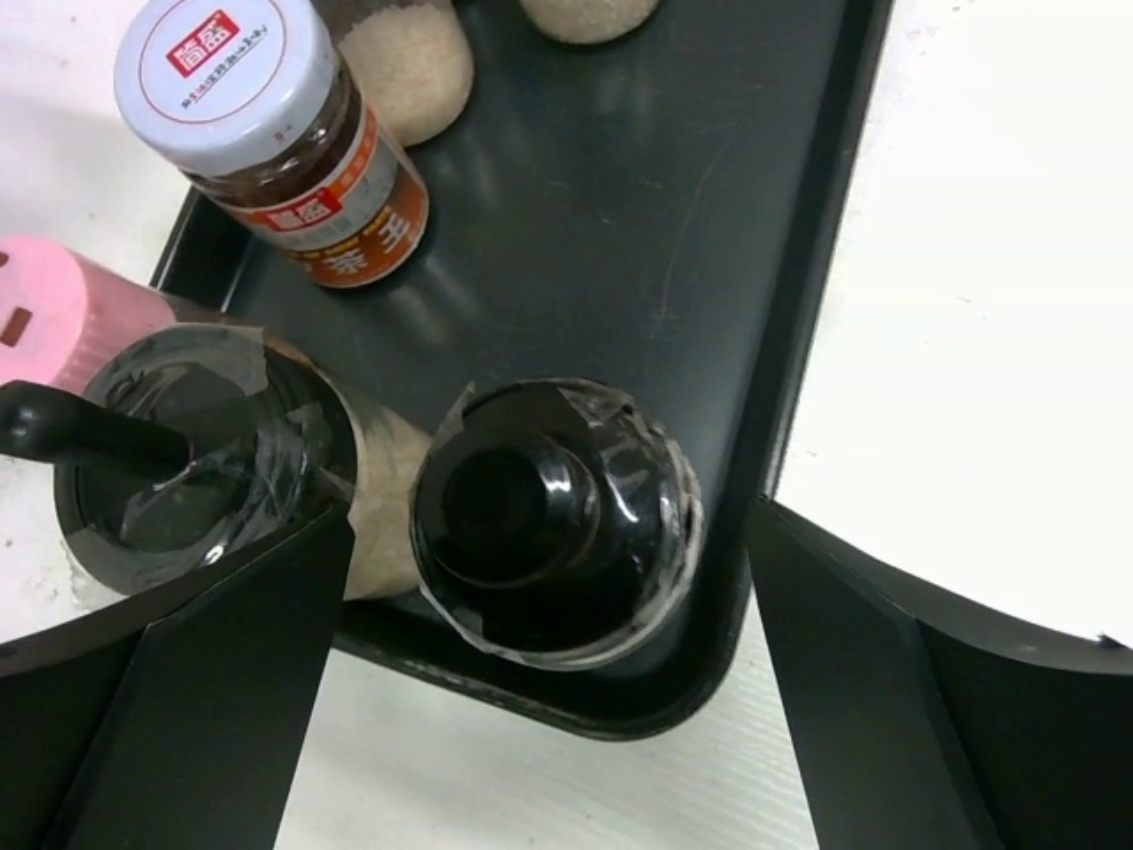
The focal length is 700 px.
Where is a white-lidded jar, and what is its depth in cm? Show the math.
Location: (238, 89)
Edges: (216, 201), (340, 57)
Size in the image = √((340 − 216)² + (201 − 57)²) = 190 px
Actual size ≈ 5.5 cm
Depth = focal length × actual size ÷ size in the image = 700 × 5.5 ÷ 190 = 20.3 cm
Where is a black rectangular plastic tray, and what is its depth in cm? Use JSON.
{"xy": [639, 193], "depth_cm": 26.5}
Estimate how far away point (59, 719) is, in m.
0.066
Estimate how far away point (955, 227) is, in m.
0.244
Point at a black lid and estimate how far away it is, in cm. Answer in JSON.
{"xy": [266, 424], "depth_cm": 15.0}
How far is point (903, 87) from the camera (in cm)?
25.8
